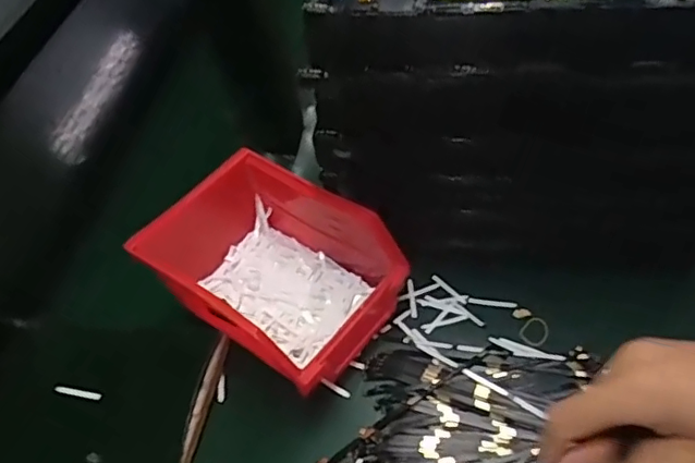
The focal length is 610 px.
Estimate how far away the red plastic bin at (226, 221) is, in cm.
39.3
